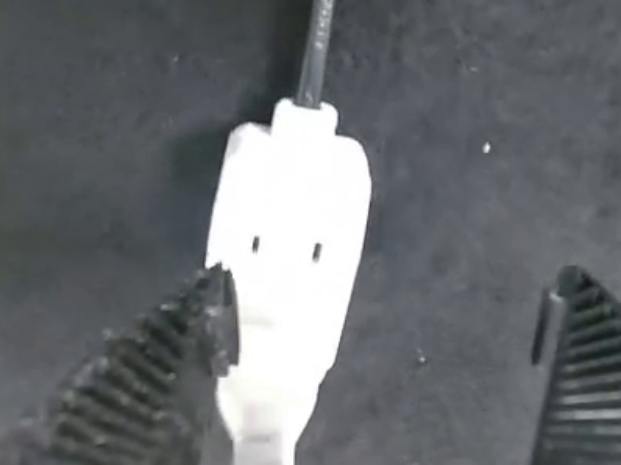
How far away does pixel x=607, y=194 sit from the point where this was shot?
approx. 15.4 cm

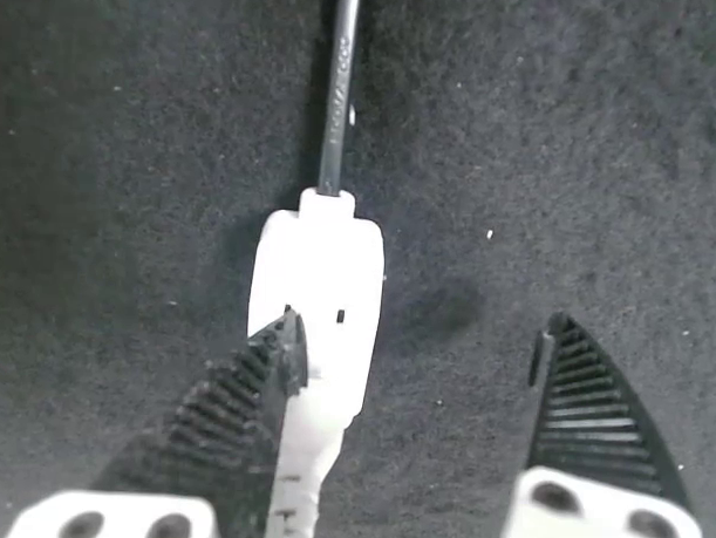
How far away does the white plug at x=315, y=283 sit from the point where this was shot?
approx. 12.5 cm

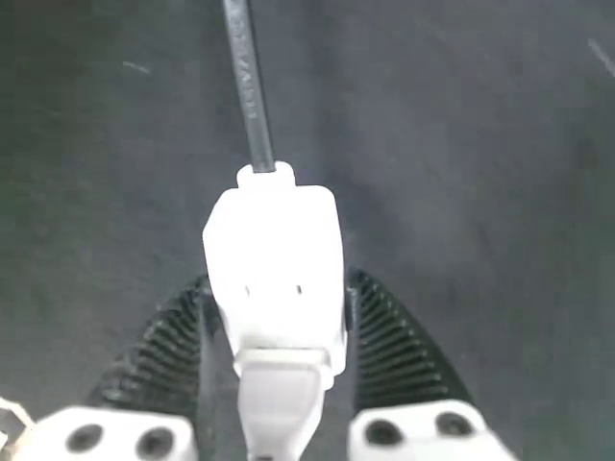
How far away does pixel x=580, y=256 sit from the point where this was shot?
approx. 14.4 cm

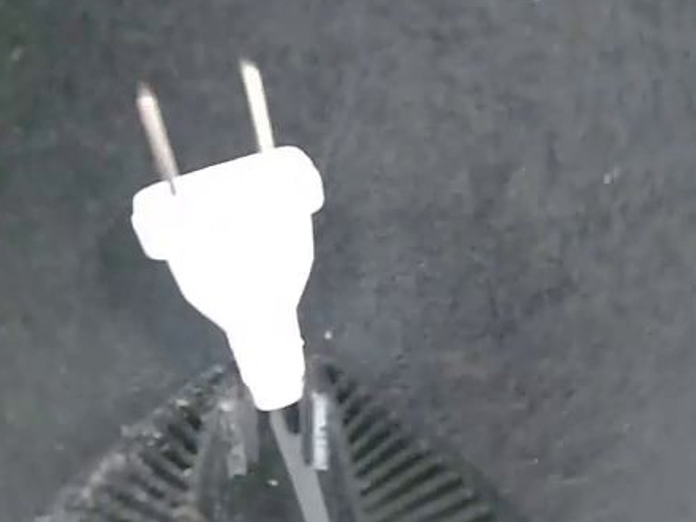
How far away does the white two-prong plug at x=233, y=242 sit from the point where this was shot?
approx. 10.7 cm

